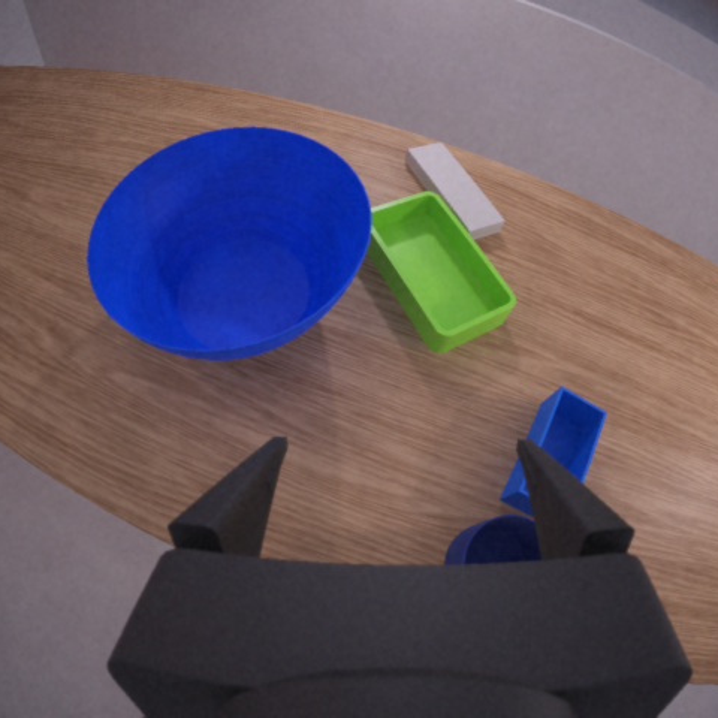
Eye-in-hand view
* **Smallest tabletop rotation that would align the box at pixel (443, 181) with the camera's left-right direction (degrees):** 64°
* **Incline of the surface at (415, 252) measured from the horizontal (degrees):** 0°
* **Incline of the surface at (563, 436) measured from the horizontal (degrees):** 0°
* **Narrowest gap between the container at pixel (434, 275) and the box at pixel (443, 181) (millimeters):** 15 mm
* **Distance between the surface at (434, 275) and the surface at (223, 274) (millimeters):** 228 mm
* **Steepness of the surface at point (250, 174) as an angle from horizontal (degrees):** 65°
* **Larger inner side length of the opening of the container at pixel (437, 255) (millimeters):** 160 mm
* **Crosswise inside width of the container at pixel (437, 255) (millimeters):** 86 mm
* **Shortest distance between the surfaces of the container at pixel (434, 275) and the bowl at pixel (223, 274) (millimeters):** 45 mm
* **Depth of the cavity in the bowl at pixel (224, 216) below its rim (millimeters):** 116 mm
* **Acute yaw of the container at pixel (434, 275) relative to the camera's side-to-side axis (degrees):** 62°
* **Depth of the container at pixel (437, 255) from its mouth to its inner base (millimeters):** 32 mm
